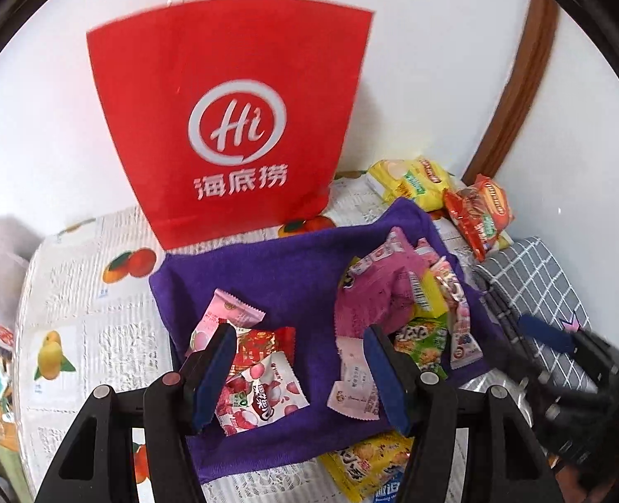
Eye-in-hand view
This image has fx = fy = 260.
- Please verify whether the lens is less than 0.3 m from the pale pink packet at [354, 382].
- yes
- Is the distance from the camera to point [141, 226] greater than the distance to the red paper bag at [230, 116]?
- yes
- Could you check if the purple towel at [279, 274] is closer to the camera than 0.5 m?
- yes
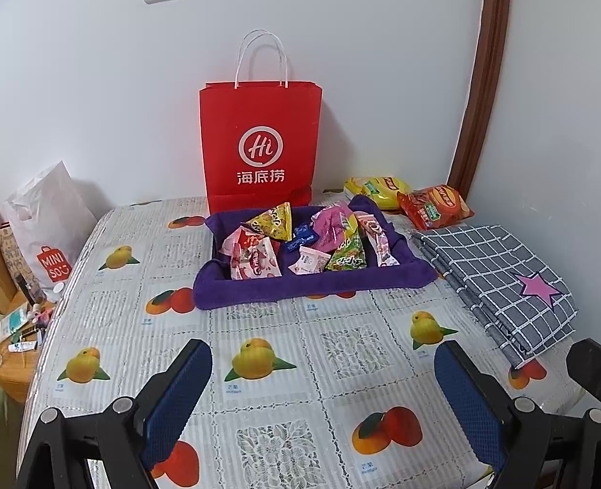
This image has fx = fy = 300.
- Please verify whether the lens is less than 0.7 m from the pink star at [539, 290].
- yes
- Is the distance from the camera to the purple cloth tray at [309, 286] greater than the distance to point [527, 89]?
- no
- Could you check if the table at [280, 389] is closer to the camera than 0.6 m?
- yes
